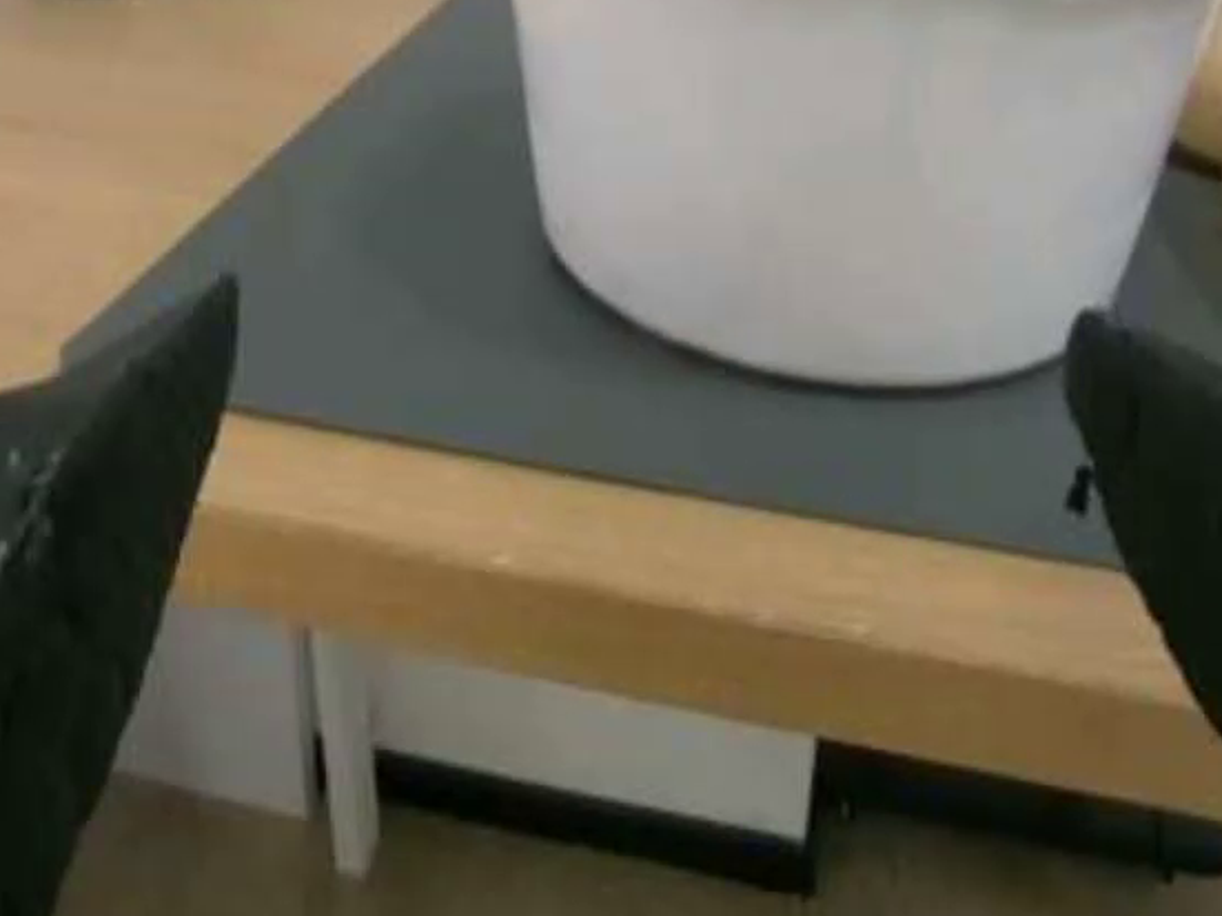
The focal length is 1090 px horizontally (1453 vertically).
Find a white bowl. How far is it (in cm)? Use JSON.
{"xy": [857, 72], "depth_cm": 25.6}
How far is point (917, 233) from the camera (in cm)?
27.5
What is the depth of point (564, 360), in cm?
31.3
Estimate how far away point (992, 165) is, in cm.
26.6
